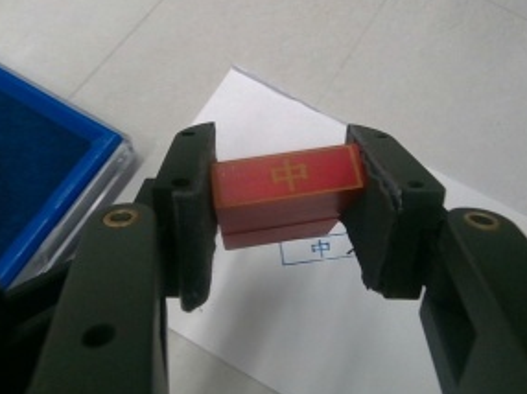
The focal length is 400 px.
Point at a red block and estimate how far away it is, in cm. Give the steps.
Location: (282, 192)
Endpoints: (216, 206), (362, 186)
Span in pixels = √((362 − 216)² + (206 − 186)²) = 147 px
Real span ≈ 2.9 cm
Distance from the camera = focal length × real span / span in pixels = 400 × 2.9 / 147 = 7.9 cm
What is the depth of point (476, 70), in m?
0.190
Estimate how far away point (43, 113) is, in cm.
15.2
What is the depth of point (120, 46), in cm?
18.2
